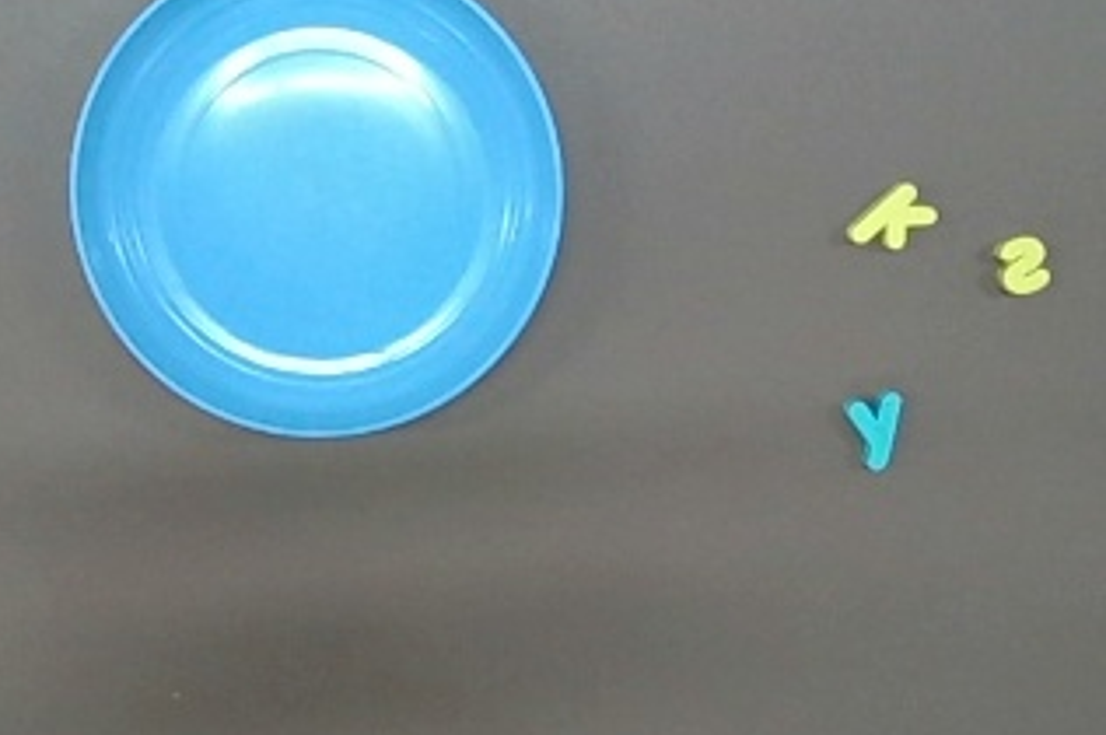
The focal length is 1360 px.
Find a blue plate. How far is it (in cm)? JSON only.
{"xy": [316, 162], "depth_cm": 56.1}
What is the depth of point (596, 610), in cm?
60.1
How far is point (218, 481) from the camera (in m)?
0.59
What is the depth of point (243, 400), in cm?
56.3
